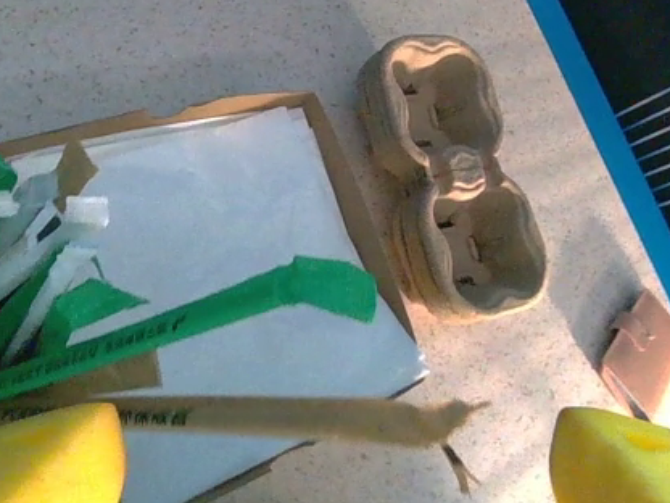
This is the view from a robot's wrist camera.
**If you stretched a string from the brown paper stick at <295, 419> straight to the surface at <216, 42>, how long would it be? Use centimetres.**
38 centimeters

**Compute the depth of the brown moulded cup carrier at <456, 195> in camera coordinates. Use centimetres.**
46 centimeters

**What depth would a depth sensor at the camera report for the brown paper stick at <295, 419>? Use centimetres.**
16 centimeters

